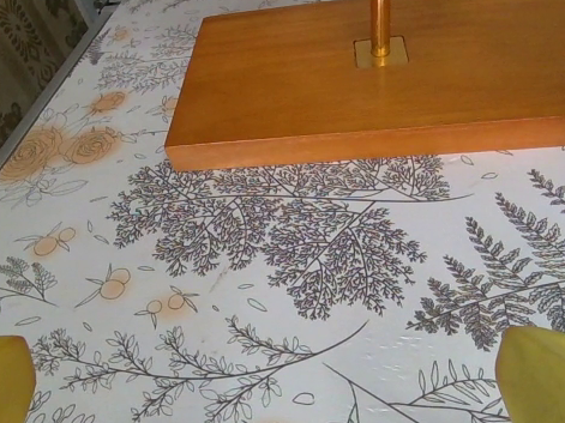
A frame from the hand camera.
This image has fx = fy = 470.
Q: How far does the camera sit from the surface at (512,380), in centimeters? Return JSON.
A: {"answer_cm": 9.3}
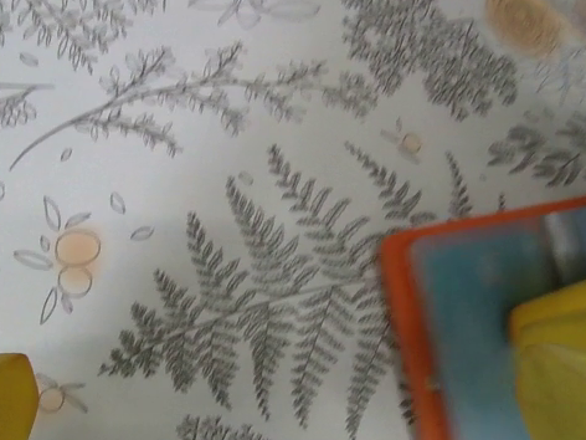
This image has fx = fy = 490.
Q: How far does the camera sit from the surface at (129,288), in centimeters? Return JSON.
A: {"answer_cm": 14.7}
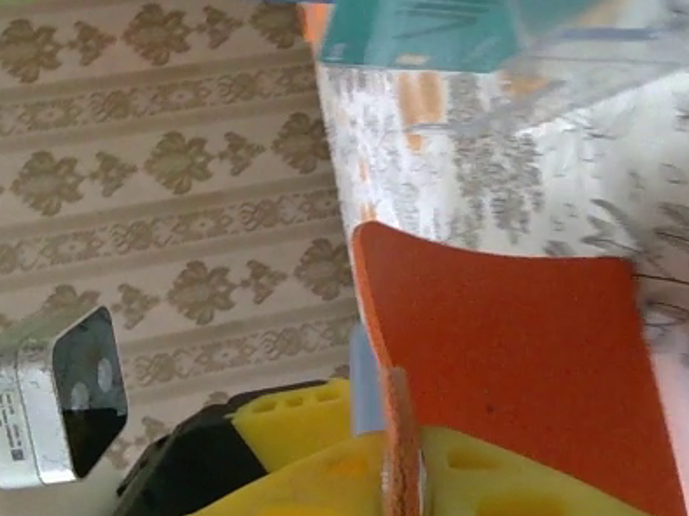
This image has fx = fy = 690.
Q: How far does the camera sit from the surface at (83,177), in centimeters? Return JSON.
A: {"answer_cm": 73.3}
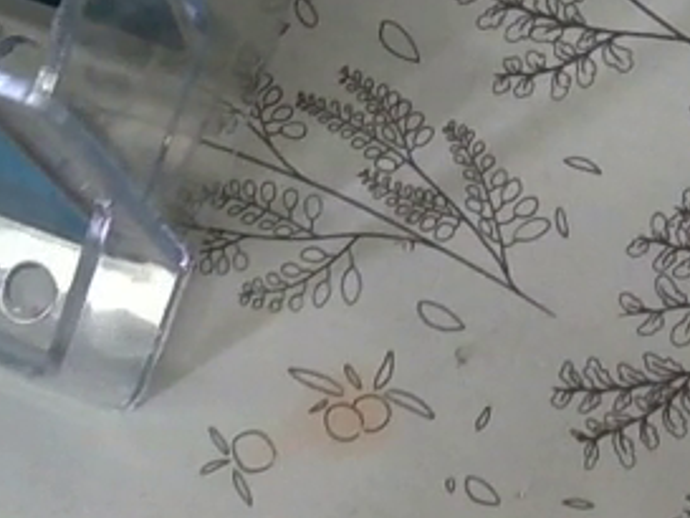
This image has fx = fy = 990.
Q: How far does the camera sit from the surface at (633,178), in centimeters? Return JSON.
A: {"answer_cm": 12.9}
